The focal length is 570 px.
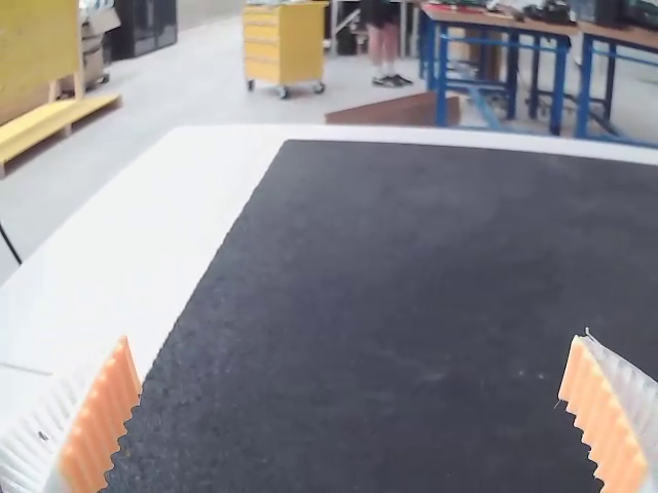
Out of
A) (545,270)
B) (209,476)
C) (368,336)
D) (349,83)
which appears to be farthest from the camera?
(349,83)

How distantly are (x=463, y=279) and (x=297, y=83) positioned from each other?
497.2 cm

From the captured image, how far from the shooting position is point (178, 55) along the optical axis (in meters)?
7.57

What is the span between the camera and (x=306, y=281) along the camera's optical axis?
0.54m

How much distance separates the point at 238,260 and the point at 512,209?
1.161 ft

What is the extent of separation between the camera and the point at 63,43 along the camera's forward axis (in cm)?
447.0

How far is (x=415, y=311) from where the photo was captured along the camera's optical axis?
49.2 centimetres

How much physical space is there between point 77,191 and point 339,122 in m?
1.55

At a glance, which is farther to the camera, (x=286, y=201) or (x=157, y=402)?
(x=286, y=201)

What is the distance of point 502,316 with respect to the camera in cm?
48.5

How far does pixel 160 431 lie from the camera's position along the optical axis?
1.153 feet

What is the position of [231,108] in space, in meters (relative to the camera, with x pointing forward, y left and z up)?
(4.638, 1.052, 1.274)

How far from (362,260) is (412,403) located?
21.6 cm

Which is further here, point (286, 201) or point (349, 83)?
point (349, 83)

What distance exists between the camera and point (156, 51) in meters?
7.96

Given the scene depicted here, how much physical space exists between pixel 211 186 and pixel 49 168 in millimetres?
3165

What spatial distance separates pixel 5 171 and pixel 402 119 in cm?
281.7

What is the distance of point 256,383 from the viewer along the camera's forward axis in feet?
1.33

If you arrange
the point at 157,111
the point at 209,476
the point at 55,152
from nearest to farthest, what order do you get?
the point at 209,476, the point at 55,152, the point at 157,111

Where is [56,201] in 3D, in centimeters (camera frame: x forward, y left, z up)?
(275.5, 166.9, 30.8)

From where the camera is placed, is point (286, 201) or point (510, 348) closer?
point (510, 348)

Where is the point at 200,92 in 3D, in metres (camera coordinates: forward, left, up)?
(5.185, 1.503, 1.606)

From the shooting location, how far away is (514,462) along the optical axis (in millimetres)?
332
